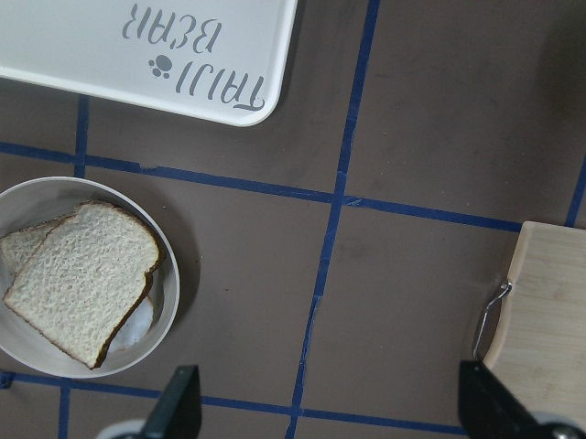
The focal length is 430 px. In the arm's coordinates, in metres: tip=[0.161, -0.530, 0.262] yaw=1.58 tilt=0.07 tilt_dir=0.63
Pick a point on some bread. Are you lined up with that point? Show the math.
Bread: pixel (84, 279)
Going straight down, the gripper lands at: (297, 234)
Error right in the picture ≈ -0.198 m
Error up in the picture ≈ -0.031 m
Picture right, in the arm's axes = (cos(yaw), sin(yaw)) = (cos(1.58), sin(1.58)) = (-0.009, 1.000)
Picture up, in the arm's axes = (-sin(yaw), cos(yaw)) = (-1.000, -0.009)
Move = error right × picture right + error up × picture up = -0.198 × (-0.009, 1.000) + (-0.031) × (-1.000, -0.009) = (0.033, -0.198) m
Target = tip + move = (0.161, -0.530) + (0.033, -0.198) = (0.194, -0.728) m
Length of the move = √(0.033² + (-0.198)²) = 0.201 m
Lined up (within 0.02 m)? 0.201 ≥ 0.02, so no
